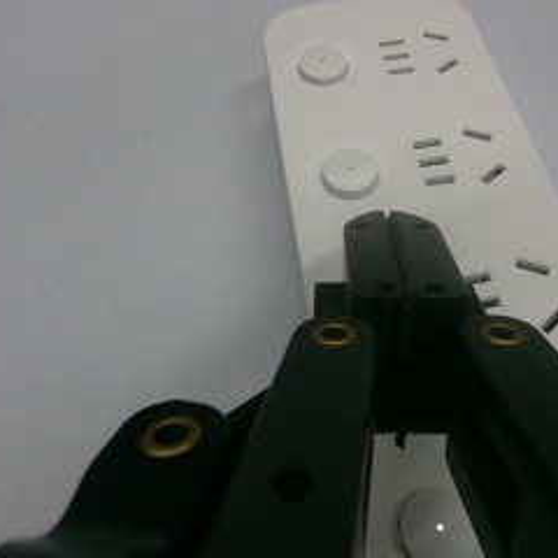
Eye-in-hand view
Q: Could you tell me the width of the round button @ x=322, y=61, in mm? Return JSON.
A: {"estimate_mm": 14}
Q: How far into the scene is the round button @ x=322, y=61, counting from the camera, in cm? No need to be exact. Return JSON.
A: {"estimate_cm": 15}
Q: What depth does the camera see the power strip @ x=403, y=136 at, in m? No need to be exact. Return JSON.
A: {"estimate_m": 0.14}
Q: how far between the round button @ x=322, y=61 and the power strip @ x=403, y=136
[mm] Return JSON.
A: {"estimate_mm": 36}
